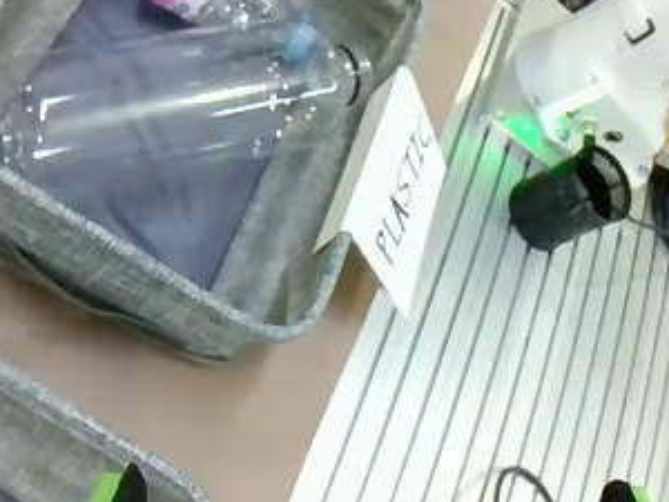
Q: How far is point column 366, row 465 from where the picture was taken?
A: 66.2 cm or so.
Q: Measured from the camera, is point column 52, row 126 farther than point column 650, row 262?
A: nope
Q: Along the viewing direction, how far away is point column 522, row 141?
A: The depth is 86.0 cm.
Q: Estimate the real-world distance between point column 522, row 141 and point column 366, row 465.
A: Roughly 40.0 cm.
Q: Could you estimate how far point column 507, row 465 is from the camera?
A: About 73.6 cm from the camera.
